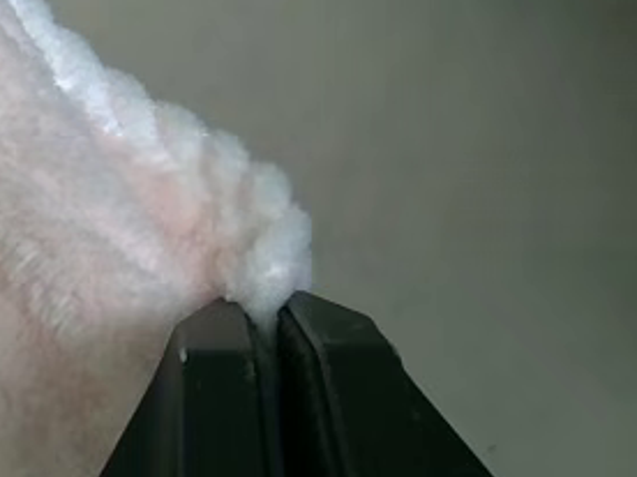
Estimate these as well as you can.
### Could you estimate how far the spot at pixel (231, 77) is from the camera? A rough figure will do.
14 cm.

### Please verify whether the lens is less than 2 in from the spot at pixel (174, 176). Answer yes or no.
No.

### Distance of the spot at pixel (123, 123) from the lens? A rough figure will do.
11 cm.

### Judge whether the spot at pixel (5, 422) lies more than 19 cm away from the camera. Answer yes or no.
No.

